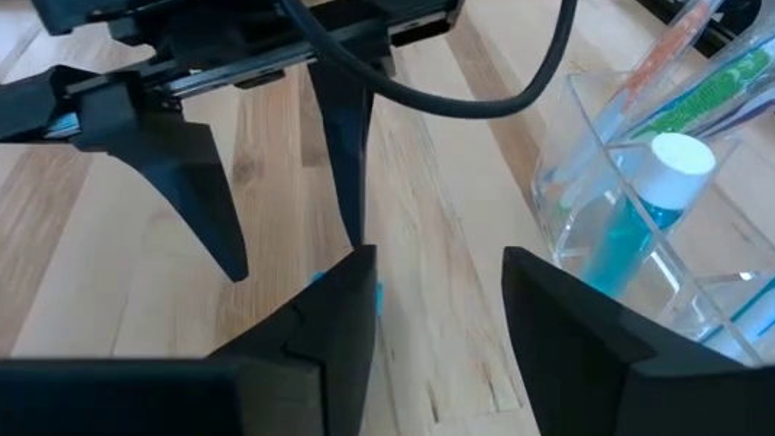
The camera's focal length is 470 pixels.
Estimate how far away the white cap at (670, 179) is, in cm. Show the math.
Actual size ≈ 2.8 cm
Endpoints: (659, 206), (690, 137)
Size in pixels = √((690 - 659)² + (206 - 137)²) = 76 px
Depth = focal length × actual size / size in pixels = 470 × 2.8 / 76 = 17.3 cm
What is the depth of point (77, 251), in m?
0.247
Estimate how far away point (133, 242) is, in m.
0.252
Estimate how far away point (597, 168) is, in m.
0.202
